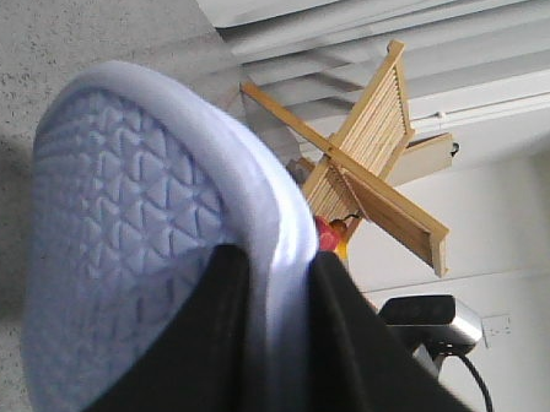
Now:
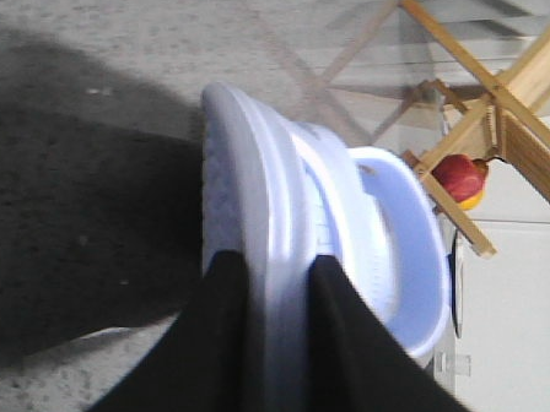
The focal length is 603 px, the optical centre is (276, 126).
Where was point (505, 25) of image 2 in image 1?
[346, 100]
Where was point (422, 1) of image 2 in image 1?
[267, 88]
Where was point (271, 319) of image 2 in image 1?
moved
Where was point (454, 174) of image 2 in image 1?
hidden
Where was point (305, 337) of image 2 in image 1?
on the gripper
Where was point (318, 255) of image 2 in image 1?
moved
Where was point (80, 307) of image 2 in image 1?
out of view
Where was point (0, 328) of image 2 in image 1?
out of view
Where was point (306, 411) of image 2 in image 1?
on the gripper
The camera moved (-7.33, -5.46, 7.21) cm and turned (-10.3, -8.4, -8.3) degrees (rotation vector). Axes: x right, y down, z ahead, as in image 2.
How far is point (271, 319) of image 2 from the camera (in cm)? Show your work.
Same point in image 1: it moved, so can't triangulate
Depth: about 9.7 cm
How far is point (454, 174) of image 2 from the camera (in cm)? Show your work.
Same point in image 1: hidden, so can't triangulate
Depth: about 87.3 cm
